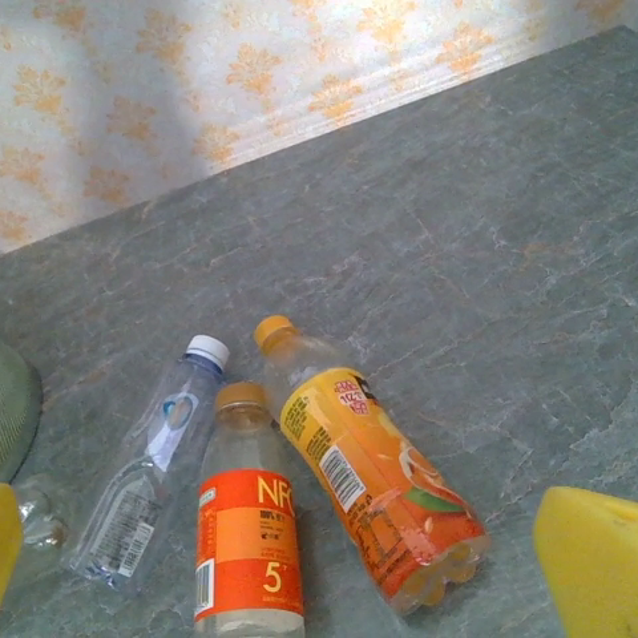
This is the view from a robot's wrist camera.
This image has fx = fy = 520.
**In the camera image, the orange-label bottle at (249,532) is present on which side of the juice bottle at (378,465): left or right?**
left

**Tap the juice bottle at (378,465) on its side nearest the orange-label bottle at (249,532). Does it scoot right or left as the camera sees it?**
right

